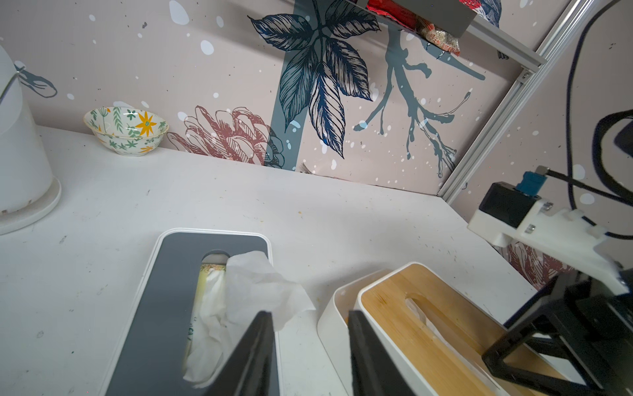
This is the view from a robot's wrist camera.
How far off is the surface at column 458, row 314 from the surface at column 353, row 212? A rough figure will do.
32 centimetres
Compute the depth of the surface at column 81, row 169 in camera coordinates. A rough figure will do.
36 centimetres
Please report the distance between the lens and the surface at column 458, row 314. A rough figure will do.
21 centimetres
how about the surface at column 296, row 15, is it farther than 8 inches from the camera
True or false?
true
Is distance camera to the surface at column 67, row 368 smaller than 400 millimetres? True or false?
true
